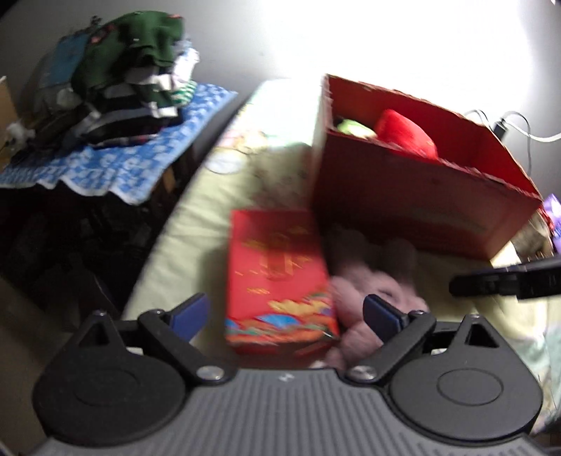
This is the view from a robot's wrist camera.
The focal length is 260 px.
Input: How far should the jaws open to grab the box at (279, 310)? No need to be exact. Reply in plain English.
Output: 8 centimetres or so.
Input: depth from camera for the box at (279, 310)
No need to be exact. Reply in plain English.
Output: About 20 centimetres.
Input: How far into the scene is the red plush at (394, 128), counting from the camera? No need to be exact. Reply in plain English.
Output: That's 29 centimetres.
